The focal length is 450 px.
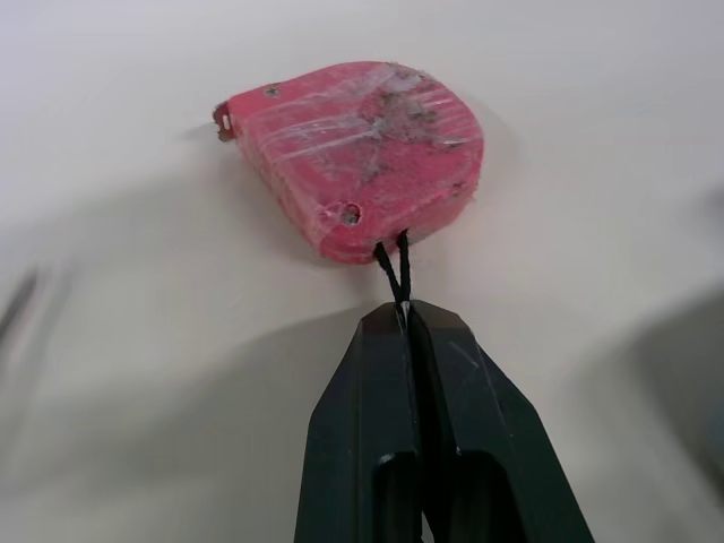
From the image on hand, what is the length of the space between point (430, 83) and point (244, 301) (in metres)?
0.08

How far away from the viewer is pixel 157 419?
0.272ft

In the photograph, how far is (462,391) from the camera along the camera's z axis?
0.213 ft

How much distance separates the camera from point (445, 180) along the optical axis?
110 millimetres

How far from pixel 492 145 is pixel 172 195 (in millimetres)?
83

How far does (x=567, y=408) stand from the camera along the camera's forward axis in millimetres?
86

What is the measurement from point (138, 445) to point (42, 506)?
1.7 centimetres

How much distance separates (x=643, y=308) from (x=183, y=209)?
107mm

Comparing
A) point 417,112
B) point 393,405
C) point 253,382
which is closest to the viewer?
point 393,405

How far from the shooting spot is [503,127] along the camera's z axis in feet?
0.40

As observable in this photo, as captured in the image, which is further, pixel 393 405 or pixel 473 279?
pixel 473 279

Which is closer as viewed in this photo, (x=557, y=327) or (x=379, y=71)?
(x=557, y=327)

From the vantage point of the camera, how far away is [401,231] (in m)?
0.11

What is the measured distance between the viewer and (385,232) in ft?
0.35

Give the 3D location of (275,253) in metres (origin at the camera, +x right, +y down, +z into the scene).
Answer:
(-0.021, -0.005, 0.102)

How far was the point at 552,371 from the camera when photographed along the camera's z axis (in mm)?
90

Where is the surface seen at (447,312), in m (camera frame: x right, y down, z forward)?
(0.016, 0.007, 0.093)

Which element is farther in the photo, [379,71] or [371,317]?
[379,71]

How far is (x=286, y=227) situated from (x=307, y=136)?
27 mm

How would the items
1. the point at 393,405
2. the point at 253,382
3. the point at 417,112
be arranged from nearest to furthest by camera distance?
1. the point at 393,405
2. the point at 253,382
3. the point at 417,112

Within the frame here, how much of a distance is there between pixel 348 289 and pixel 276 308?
0.02 metres

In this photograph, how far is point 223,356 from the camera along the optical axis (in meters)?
0.09

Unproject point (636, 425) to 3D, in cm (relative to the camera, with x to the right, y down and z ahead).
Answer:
(5.0, 2.8, 8.5)
